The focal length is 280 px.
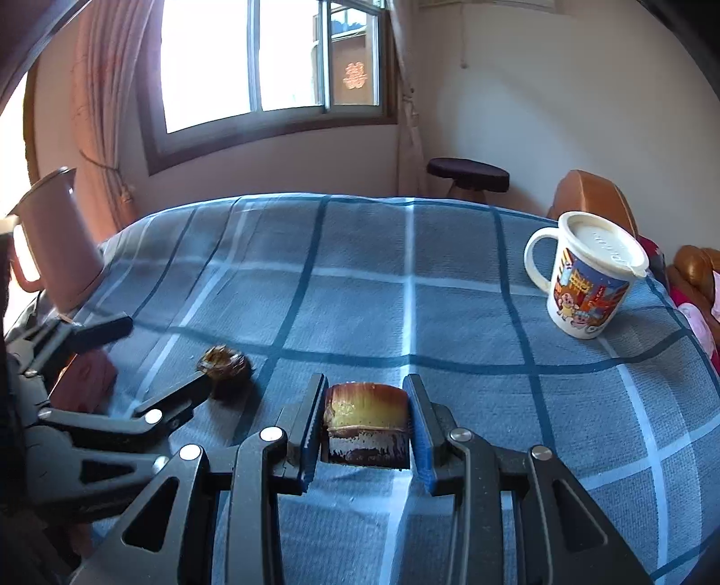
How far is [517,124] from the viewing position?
152.0 cm

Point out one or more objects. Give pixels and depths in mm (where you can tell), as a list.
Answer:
- pink kettle (59, 243)
- white printed mug (585, 279): 171 mm

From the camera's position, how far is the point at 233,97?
3.157ft

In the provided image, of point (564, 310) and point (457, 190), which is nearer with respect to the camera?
point (564, 310)

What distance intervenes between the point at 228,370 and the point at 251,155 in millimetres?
1336

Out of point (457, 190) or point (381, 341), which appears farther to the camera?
point (457, 190)

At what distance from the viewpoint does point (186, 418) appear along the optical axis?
107mm

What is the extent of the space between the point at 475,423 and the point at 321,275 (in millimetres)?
197

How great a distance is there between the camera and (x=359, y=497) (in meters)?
0.125

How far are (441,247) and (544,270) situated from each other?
119mm

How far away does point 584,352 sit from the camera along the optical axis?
19.5cm

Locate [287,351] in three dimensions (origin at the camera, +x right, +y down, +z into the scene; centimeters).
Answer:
(-6.0, 3.3, 21.1)

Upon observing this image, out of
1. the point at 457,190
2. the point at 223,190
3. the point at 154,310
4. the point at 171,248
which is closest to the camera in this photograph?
the point at 154,310

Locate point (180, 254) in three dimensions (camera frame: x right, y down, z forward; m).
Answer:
(-0.246, -0.075, 0.308)

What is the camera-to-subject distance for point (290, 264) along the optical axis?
285 mm

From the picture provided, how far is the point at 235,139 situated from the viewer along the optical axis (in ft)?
3.339

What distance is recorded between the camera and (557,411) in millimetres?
156

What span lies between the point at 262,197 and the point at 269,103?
1.319 m
